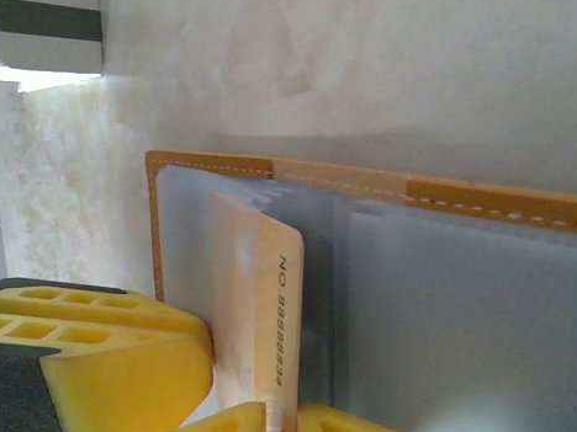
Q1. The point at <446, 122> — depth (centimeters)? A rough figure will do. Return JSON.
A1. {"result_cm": 8}

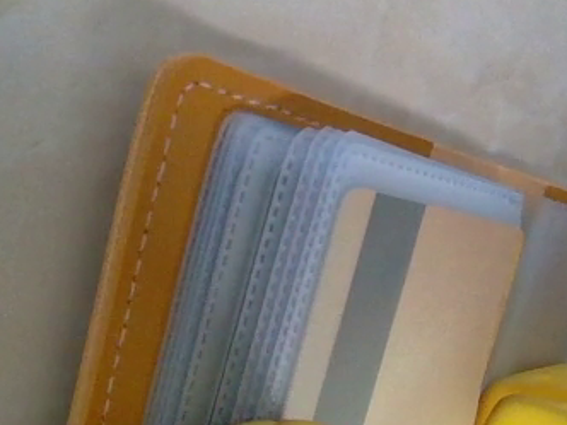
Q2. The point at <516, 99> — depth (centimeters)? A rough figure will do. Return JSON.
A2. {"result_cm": 14}

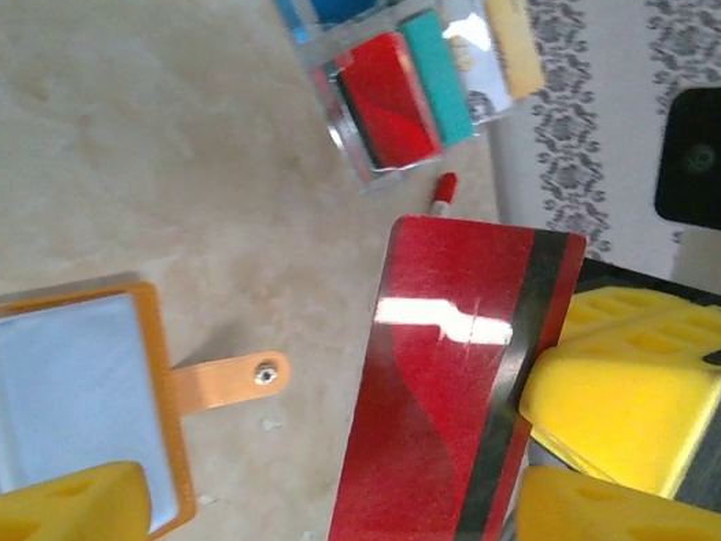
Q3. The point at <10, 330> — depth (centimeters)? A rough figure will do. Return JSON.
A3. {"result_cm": 17}

